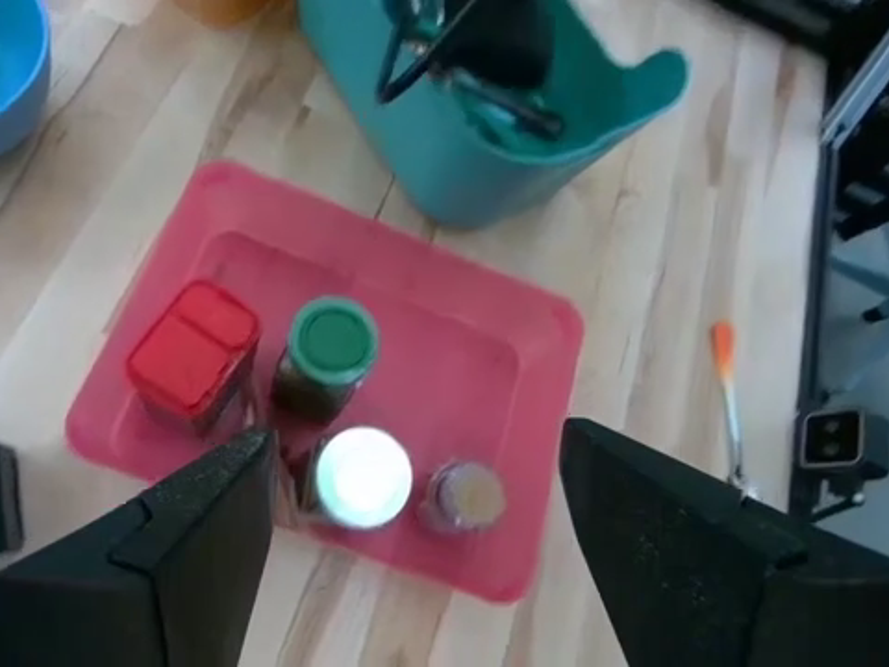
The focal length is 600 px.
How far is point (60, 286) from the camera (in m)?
0.375
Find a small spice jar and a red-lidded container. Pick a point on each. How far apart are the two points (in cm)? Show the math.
Small spice jar: at (463, 506), depth ~ 32.9 cm
Red-lidded container: at (187, 362), depth ~ 29.5 cm
Gap in the image plane ~ 16.3 cm
Depth gap = 32.9 - 29.5 = 3.4 cm
Straight-line distance = sqrt(gap in the image plane**2 + depth gap**2) = sqrt(16.3**2 + 3.4**2) = 16.7 cm
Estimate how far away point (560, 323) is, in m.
0.384
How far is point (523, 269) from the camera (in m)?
0.455
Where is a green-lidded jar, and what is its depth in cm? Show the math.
Position in the image: (332, 345)
Edges: (288, 345), (367, 373)
Apparent span = sqrt((367 - 288)**2 + (373 - 345)**2) = 84 px
Physical span ~ 3.9 cm
Distance = focal length * physical span / apparent span = 600 * 3.9 / 84 = 27.9 cm
